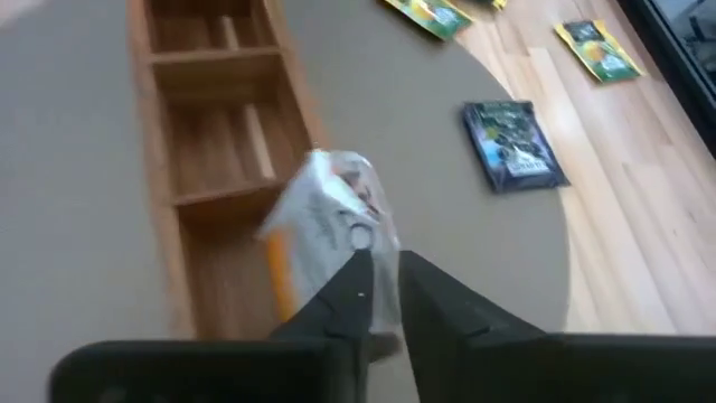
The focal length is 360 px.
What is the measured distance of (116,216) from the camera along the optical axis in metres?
0.18

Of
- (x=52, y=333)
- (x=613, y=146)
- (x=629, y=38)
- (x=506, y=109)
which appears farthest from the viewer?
(x=629, y=38)

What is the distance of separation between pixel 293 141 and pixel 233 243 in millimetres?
64

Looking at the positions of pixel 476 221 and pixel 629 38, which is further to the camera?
pixel 629 38

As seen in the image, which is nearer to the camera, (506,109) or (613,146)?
(506,109)

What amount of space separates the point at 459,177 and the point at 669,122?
0.24 meters

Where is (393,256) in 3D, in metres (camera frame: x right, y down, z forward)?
(0.013, 0.018, 0.122)

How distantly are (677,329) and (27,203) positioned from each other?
383mm

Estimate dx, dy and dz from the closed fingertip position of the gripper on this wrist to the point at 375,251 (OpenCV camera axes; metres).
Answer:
(-0.004, -0.002, 0.014)

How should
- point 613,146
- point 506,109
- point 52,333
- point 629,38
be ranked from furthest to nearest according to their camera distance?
point 629,38, point 613,146, point 506,109, point 52,333

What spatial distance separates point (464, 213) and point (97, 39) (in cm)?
25.7

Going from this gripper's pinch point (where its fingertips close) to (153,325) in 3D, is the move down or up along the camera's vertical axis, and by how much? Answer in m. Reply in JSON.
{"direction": "down", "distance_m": 0.037}

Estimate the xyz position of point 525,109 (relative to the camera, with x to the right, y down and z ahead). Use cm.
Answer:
(13.2, -7.4, 28.1)

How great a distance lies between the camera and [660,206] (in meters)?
0.28

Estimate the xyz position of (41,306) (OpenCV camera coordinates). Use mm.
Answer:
(-139, 45, 160)

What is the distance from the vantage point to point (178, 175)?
183mm

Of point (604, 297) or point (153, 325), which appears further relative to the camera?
point (604, 297)

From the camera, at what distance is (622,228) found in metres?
0.26

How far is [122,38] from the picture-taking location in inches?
9.10

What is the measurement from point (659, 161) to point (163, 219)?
369 millimetres

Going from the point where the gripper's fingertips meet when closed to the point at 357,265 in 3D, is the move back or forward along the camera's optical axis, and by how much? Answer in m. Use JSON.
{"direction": "back", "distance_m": 0.018}

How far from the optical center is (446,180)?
0.790 ft

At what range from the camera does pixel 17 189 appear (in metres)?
0.18

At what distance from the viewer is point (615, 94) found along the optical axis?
12.92 inches

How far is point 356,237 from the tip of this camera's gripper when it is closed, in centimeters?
2.2

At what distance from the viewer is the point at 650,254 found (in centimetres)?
25.5

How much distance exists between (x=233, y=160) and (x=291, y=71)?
0.06 meters
